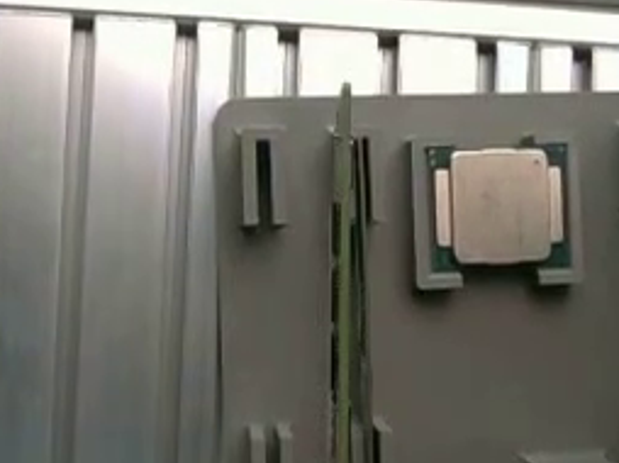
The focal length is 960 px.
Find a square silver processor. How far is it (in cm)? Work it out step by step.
Location: (503, 193)
Opposite edges: (434, 210), (563, 203)
Span in pixels = sqrt((563 - 434)**2 + (210 - 203)**2) = 129 px
True span ~ 5.0 cm
Distance from the camera = focal length * true span / span in pixels = 960 * 5.0 / 129 = 37.2 cm
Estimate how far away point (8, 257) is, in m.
0.365
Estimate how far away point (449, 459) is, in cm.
36.7
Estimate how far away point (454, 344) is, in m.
0.370
